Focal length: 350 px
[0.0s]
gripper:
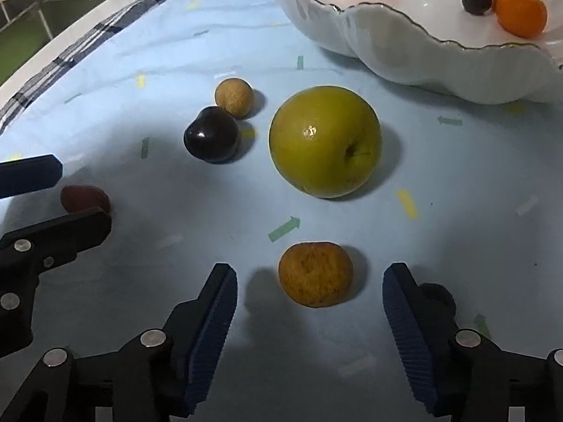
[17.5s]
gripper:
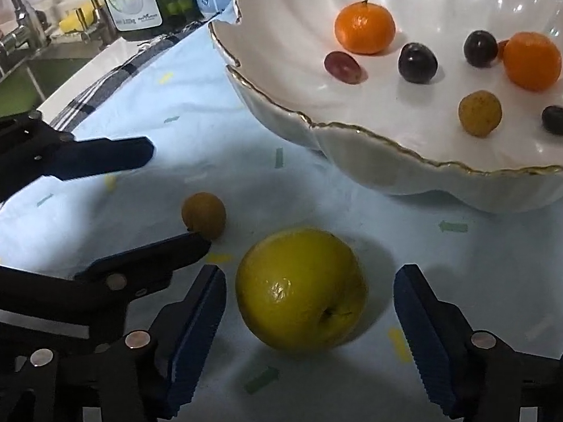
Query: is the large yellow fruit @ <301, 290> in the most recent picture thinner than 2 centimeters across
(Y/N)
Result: N
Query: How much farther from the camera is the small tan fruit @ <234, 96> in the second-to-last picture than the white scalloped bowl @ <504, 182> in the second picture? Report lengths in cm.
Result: 8.5 centimeters
